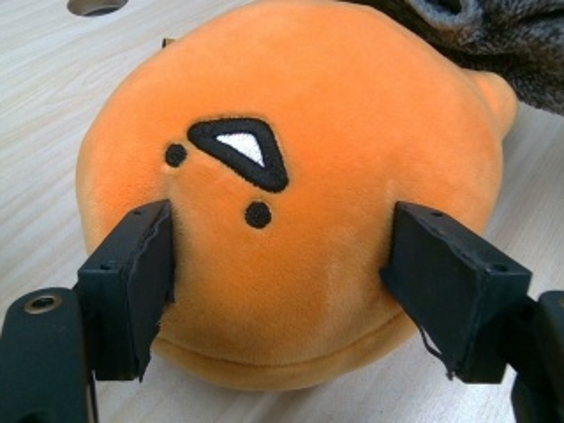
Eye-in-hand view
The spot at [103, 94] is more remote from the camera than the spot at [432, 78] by 5 inches.
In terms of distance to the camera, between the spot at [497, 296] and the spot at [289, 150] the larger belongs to the spot at [289, 150].
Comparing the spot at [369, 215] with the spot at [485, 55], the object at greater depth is the spot at [485, 55].
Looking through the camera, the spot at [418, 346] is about 6 inches away.
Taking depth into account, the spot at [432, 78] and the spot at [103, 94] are 8 inches apart.
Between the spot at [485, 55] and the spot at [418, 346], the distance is 5 inches.
